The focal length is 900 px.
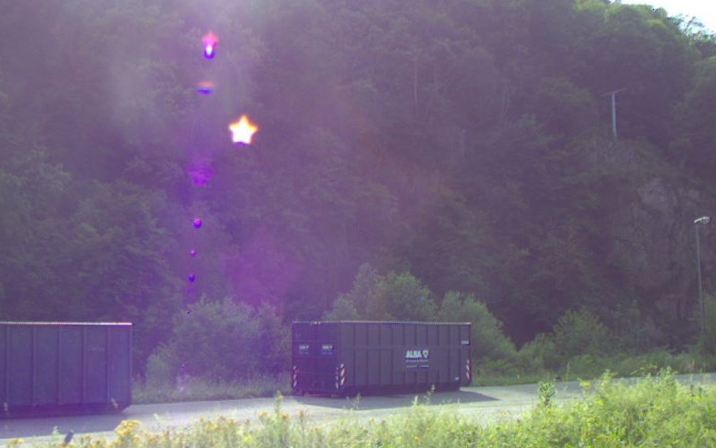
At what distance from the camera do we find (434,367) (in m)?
34.3

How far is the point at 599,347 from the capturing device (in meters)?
60.3

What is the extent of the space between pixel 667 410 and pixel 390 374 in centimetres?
2263

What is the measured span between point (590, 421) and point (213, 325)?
36473 millimetres

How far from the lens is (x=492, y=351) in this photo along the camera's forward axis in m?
55.3

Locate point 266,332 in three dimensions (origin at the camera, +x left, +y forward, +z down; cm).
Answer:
(479, 4701, 545)

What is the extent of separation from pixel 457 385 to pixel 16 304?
4753cm

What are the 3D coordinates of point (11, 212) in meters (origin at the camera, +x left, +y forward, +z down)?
(29.71, 74.55, -1.20)

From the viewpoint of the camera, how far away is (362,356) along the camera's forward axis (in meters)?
31.7

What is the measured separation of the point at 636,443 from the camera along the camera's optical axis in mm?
9165

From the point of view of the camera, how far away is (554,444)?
8.34 m

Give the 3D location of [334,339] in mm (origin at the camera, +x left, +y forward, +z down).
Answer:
(815, 31305, 3819)

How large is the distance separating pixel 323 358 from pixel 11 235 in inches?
2073

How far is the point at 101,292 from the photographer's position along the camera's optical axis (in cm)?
7413

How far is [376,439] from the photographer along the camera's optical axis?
7.48m

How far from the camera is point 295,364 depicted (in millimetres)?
32314
